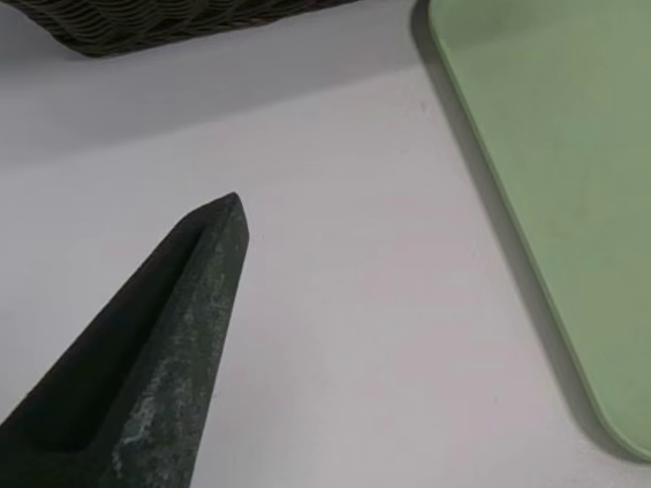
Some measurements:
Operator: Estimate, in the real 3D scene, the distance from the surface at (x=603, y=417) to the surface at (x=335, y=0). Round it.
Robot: 24 centimeters
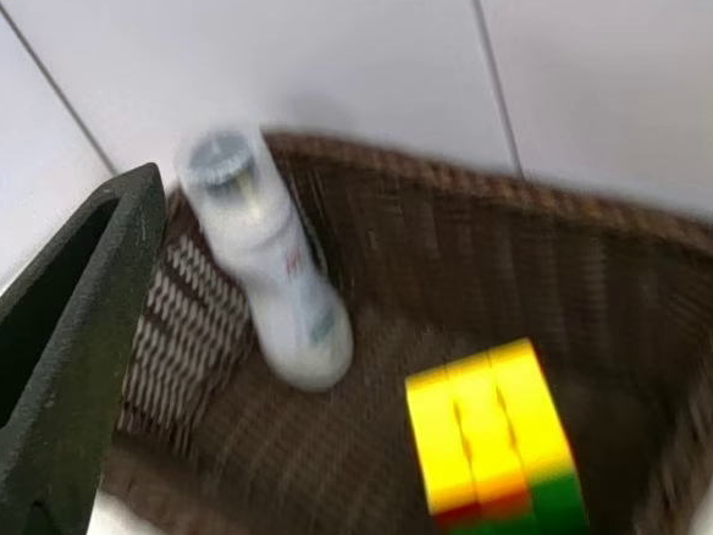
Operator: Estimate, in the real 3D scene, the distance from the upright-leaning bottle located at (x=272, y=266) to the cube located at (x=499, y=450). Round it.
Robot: 13 centimeters
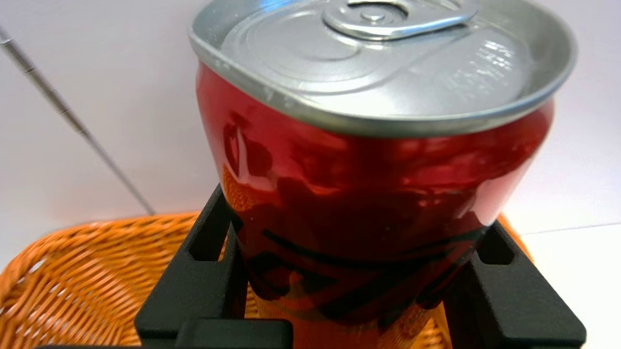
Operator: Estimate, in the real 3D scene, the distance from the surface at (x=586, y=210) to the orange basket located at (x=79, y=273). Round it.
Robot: 37 centimeters
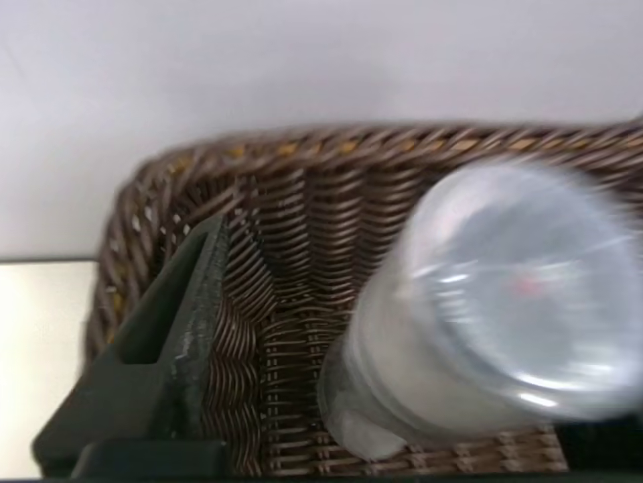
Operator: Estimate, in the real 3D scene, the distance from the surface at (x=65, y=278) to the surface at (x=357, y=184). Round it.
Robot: 18 centimeters
